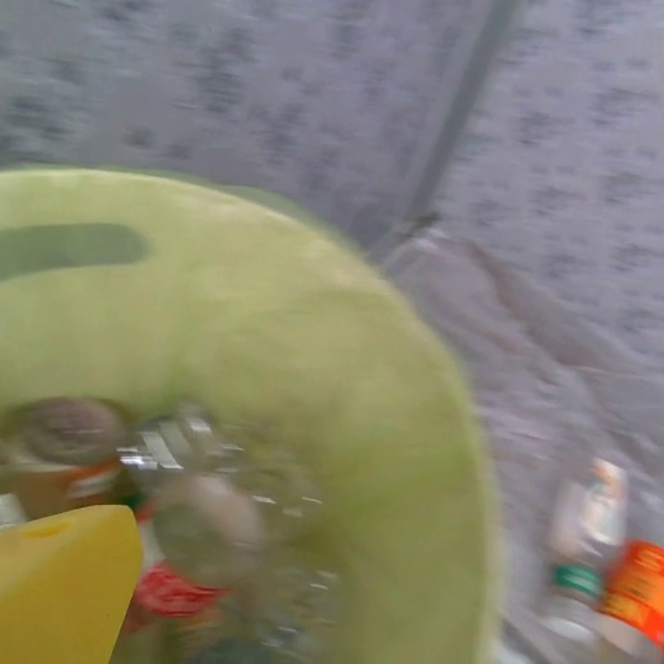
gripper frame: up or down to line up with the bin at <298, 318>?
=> It's down.
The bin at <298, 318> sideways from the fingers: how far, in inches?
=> 2.1 in left, roughly.
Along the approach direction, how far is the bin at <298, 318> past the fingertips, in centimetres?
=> Around 16.7 cm forward.
